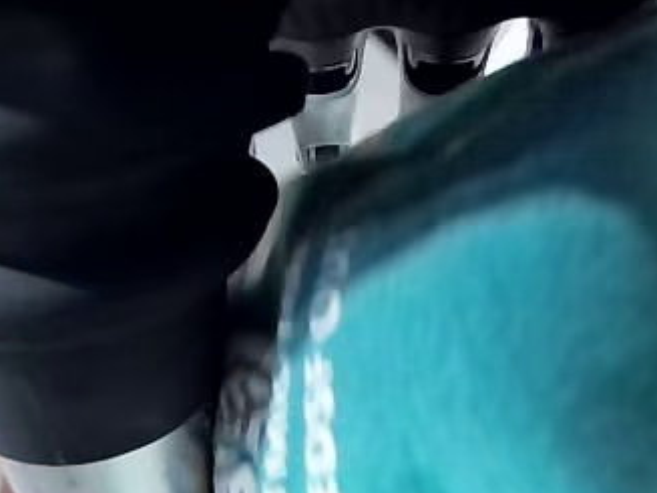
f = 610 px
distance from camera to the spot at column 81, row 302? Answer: Roughly 6 cm
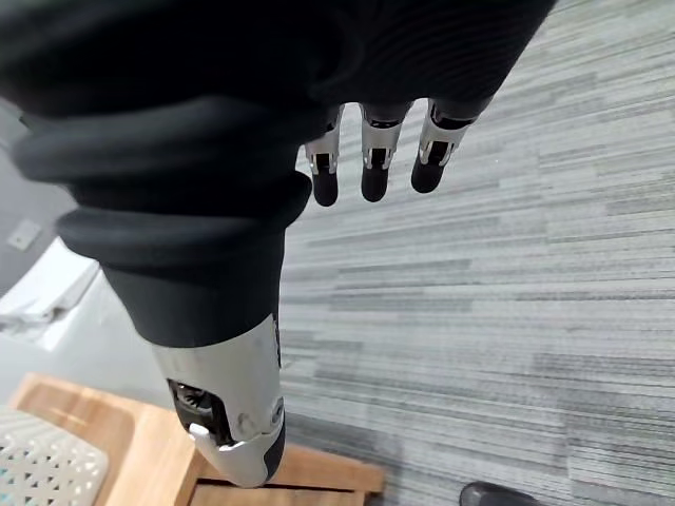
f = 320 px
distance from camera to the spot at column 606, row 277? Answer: Roughly 59 cm
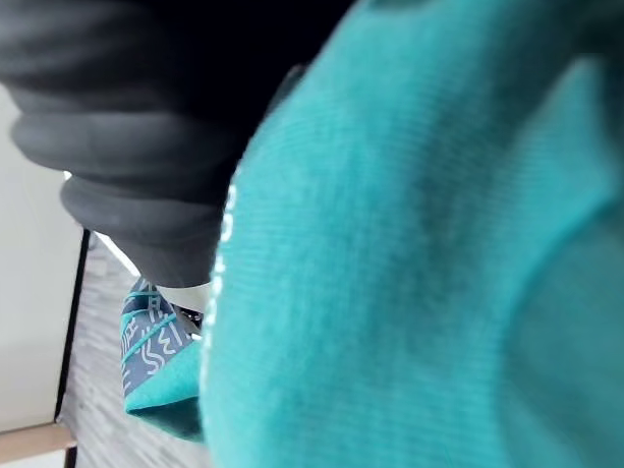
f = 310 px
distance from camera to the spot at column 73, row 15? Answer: Roughly 6 cm
